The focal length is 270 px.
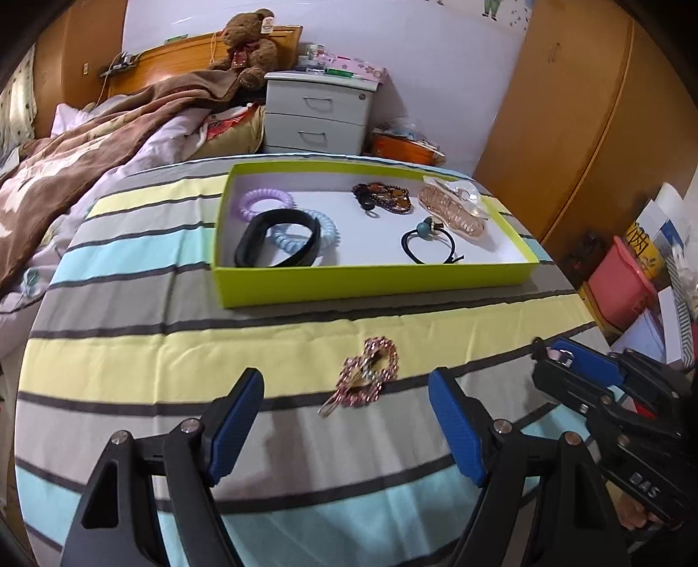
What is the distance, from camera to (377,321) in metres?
0.174

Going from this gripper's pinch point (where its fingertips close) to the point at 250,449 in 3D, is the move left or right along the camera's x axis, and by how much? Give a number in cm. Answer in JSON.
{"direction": "left", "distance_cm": 4.6}

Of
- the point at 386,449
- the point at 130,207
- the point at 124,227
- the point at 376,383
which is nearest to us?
the point at 386,449

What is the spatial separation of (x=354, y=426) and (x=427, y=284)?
0.363 ft

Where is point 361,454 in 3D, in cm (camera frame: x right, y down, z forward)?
(0.9, 7.8, 12.0)

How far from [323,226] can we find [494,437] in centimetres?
19.4

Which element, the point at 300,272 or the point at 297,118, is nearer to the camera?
the point at 300,272

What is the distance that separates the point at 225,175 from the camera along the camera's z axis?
0.862 feet

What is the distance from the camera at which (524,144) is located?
2.395 ft

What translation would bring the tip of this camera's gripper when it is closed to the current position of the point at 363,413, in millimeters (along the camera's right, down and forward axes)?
(10, 26, 4)

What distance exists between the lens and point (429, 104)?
104.2cm

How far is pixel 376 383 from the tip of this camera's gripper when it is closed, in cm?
2.5

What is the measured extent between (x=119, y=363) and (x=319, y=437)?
128 mm

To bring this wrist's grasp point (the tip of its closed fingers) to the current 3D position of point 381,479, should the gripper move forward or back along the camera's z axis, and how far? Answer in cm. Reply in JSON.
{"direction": "back", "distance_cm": 1.8}

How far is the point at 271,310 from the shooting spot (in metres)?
0.163

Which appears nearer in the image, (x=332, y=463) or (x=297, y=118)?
(x=332, y=463)

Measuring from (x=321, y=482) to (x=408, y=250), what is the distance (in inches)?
7.27

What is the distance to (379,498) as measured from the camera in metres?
0.105

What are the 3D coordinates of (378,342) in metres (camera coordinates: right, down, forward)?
(0.019, 0.024, 0.154)

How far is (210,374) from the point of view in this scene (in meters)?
0.130

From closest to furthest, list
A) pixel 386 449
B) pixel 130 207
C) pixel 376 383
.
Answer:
pixel 386 449
pixel 376 383
pixel 130 207

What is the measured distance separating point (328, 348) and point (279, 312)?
0.039 m

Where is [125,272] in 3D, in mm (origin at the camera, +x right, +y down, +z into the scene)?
(-172, -22, 158)

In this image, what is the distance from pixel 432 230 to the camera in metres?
0.237

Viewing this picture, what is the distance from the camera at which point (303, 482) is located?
0.106m

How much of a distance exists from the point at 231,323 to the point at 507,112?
4.624ft
